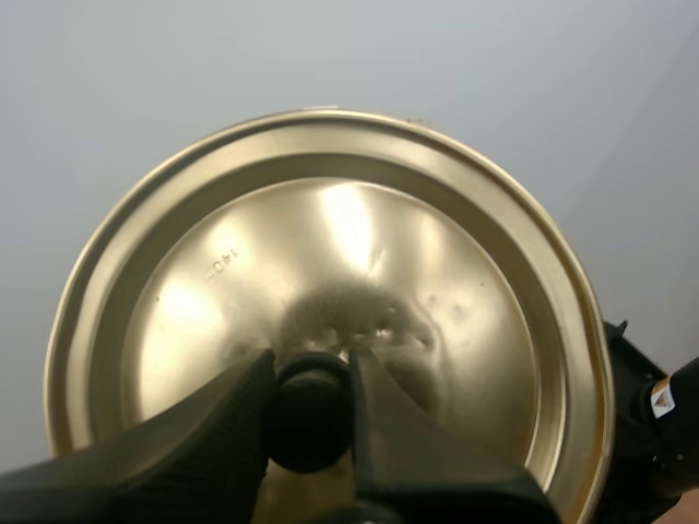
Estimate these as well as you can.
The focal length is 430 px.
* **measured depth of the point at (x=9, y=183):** 33 cm.
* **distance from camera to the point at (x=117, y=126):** 34 cm.
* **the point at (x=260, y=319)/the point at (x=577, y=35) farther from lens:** The point at (x=577, y=35).
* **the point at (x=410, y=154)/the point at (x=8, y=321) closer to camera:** The point at (x=410, y=154).
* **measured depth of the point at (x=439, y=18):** 38 cm.
